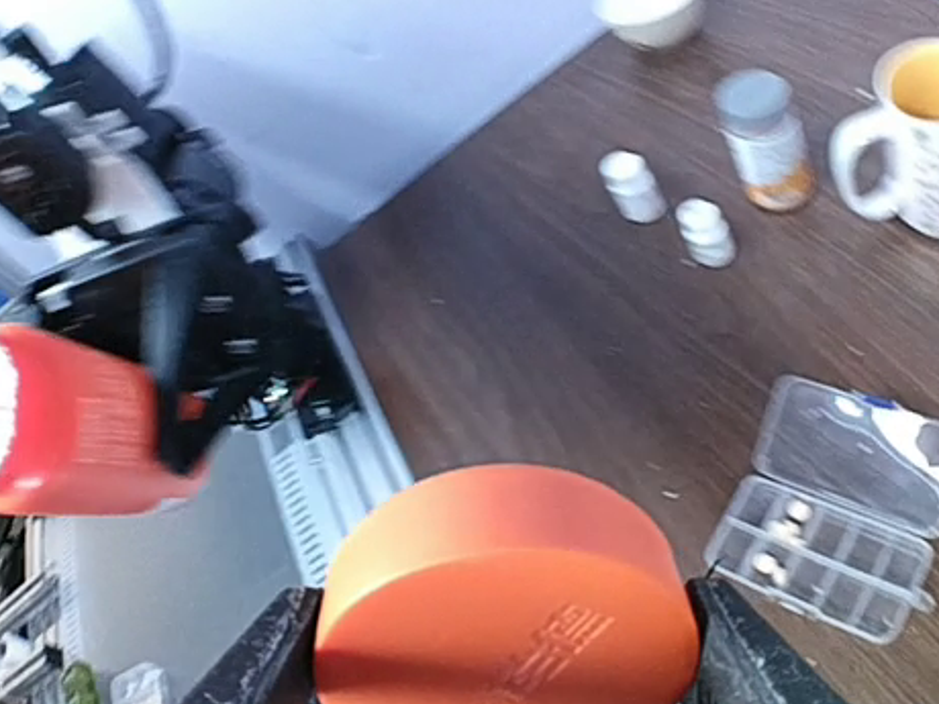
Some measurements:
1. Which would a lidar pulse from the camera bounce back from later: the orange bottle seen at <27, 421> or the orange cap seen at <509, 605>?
the orange bottle
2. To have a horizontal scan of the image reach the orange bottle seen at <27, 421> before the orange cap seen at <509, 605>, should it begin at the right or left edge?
left
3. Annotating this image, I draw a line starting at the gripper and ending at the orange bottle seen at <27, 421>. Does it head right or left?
left
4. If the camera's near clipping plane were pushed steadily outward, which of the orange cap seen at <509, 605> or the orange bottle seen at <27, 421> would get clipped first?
the orange cap
